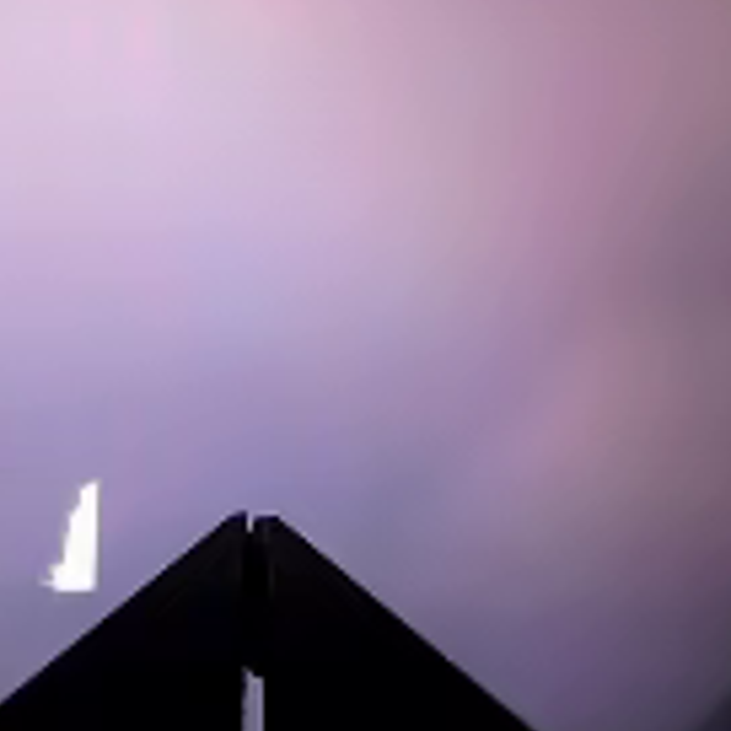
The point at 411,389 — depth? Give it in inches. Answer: 16.4 in
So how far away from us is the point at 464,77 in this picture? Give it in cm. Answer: 41.1 cm
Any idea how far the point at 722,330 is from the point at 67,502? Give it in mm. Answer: 222 mm
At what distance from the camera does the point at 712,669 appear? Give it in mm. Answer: 453 mm
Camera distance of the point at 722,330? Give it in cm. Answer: 44.3 cm
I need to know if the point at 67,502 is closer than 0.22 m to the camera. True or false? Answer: False
